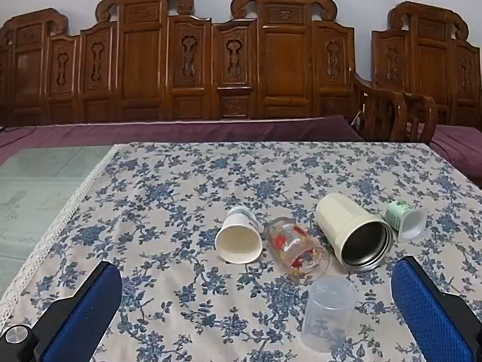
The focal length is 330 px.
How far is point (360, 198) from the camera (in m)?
0.691
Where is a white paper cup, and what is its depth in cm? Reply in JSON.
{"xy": [238, 236], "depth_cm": 49.3}
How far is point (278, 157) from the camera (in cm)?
88.6
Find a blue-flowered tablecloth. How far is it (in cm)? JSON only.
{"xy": [205, 342], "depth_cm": 36.3}
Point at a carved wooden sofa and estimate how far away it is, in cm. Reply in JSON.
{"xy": [216, 70], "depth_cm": 155.1}
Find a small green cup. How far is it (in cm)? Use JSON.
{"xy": [407, 220], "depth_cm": 54.0}
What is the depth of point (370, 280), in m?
0.464
